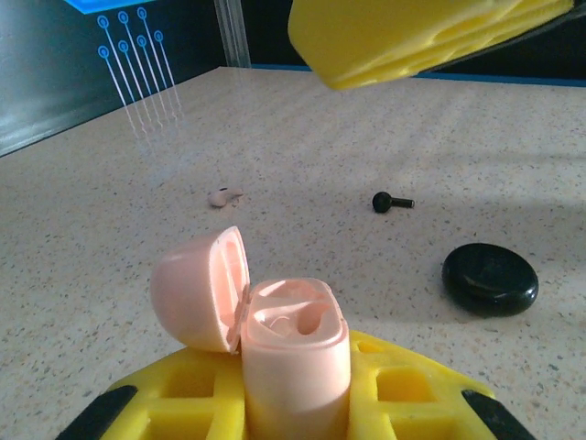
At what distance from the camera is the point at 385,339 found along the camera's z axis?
0.19m

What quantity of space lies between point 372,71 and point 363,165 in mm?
281

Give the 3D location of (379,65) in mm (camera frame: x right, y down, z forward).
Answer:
(17, -30, 69)

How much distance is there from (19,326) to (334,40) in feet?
0.88

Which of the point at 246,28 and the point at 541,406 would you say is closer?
the point at 541,406

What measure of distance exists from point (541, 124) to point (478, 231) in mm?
211

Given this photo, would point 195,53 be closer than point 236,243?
No

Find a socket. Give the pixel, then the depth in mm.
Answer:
[302, 321], 73 mm

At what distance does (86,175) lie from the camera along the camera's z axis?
40.0 cm

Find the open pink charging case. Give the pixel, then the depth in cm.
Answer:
[276,340], 5.8 cm

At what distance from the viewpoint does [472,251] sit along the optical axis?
8.28 inches

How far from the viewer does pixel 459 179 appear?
1.013ft

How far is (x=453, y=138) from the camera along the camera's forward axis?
0.37 m

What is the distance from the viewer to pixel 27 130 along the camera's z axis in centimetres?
49.8

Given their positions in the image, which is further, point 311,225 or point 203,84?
point 203,84

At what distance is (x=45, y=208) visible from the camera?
0.35 metres

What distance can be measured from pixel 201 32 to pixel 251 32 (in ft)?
0.34

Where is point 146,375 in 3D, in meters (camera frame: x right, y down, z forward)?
(-0.026, 0.028, 0.064)

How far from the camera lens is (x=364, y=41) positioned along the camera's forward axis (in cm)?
6.5
